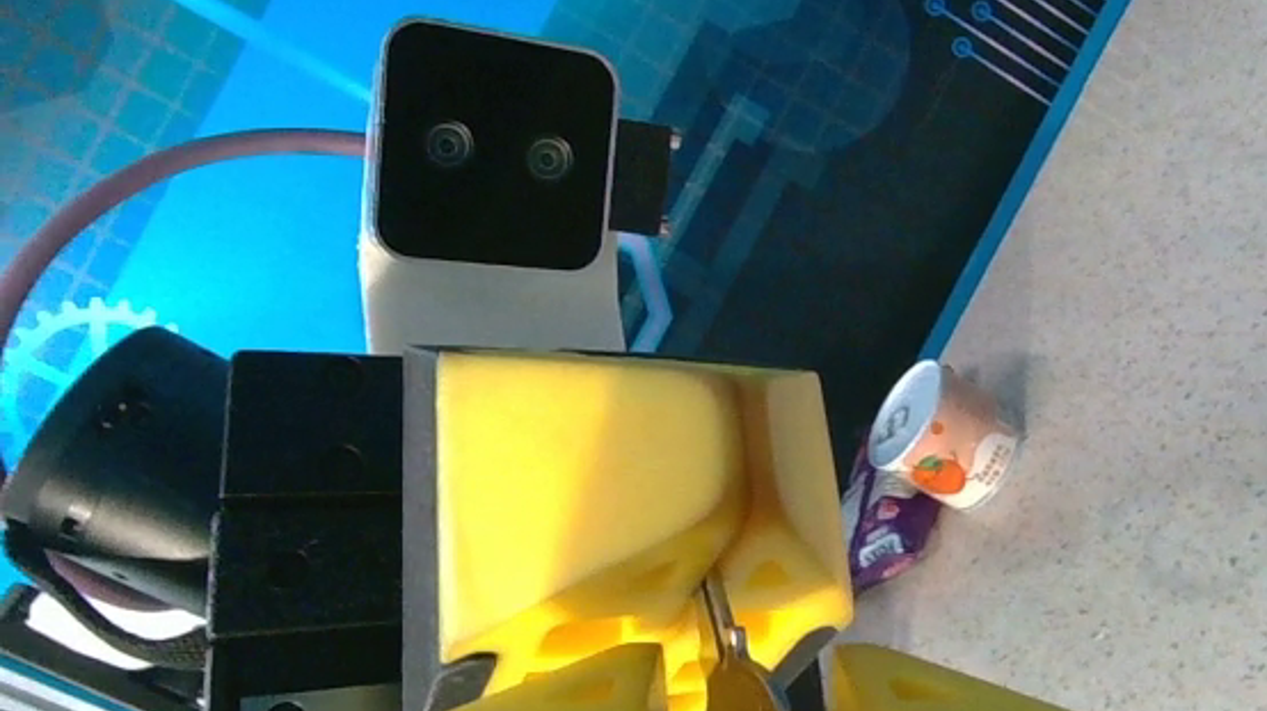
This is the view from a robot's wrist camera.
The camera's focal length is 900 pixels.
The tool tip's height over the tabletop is 22.5 cm.
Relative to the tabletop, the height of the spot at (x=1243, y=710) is 0.0 cm.
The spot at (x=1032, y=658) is 0.0 cm above the tabletop.
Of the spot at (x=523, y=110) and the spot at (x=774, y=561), the spot at (x=774, y=561) is lower.
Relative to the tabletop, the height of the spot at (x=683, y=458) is 24.3 cm.
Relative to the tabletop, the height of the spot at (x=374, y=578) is 26.8 cm.
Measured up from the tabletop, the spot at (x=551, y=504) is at 25.2 cm.
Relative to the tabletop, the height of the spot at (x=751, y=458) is 23.7 cm.
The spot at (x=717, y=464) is 24.0 cm above the tabletop.
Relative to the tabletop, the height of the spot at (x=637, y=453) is 24.7 cm.
